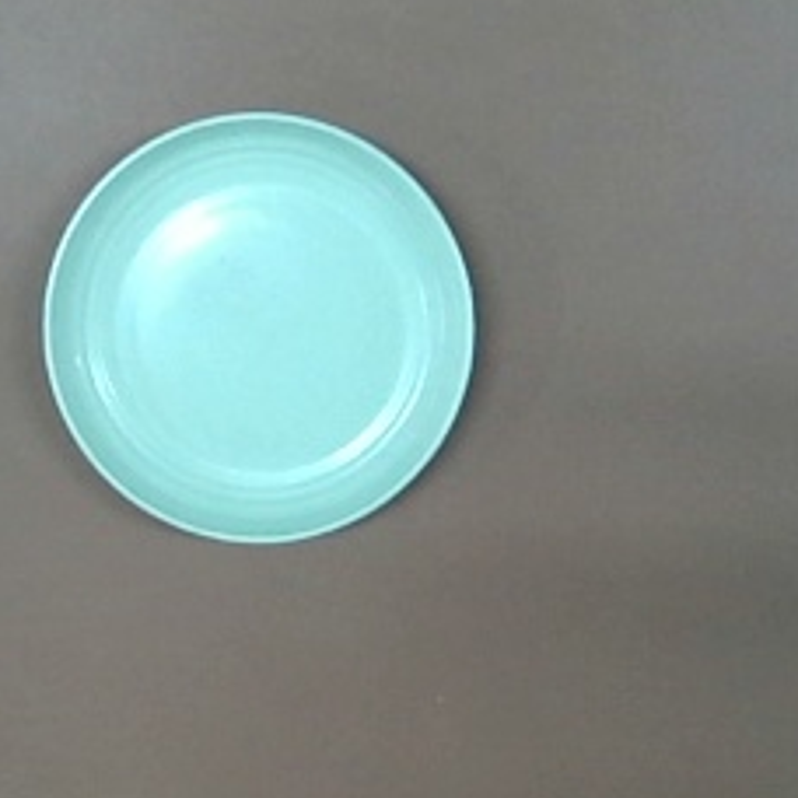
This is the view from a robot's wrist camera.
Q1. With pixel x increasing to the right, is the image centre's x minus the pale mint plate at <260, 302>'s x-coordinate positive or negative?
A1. positive

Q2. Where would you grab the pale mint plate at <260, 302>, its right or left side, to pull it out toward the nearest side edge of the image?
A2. left

